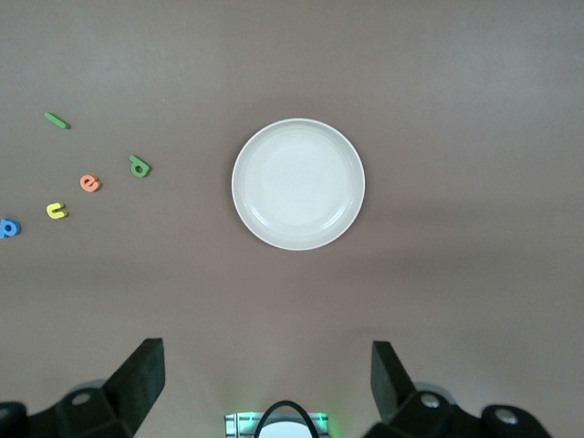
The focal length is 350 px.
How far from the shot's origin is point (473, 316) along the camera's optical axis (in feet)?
2.012

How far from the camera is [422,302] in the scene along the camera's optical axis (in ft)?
1.983

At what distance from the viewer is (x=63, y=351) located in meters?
0.620

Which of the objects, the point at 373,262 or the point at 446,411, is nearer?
the point at 446,411

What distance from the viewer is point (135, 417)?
0.403ft

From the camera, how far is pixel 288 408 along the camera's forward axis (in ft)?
2.177

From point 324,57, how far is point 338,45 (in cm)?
2.6

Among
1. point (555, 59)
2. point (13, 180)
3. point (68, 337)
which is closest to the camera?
point (555, 59)

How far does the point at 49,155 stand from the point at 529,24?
28.53 inches

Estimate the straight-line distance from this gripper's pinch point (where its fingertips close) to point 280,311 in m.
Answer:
0.453

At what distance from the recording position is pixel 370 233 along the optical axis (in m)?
0.570

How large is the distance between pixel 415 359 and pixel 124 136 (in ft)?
2.021

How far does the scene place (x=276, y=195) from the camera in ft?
1.797

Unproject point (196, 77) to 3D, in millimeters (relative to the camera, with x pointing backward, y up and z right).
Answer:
(-504, 206, -140)

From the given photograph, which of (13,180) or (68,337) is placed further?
(68,337)

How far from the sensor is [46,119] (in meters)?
0.516

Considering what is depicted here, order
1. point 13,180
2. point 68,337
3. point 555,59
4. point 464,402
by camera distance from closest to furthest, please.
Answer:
point 555,59 < point 13,180 < point 68,337 < point 464,402

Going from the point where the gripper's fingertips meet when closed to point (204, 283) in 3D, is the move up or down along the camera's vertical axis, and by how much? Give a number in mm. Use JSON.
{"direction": "down", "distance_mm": 45}

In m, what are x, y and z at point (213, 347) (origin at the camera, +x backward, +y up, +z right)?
(-0.623, -0.224, -0.142)

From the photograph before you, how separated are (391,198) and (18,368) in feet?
2.348

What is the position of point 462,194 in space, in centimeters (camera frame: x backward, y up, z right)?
(-55.5, 4.0, 26.5)

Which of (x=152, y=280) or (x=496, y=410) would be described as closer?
(x=496, y=410)

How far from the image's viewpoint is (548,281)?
1.960 feet

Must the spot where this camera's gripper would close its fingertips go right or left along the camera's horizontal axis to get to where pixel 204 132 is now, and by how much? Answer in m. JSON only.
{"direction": "left", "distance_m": 0.123}

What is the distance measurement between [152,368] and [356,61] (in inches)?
19.05

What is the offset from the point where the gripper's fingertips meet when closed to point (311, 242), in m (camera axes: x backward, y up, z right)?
(-0.392, 0.025, 0.038)

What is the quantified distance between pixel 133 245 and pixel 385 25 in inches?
19.93
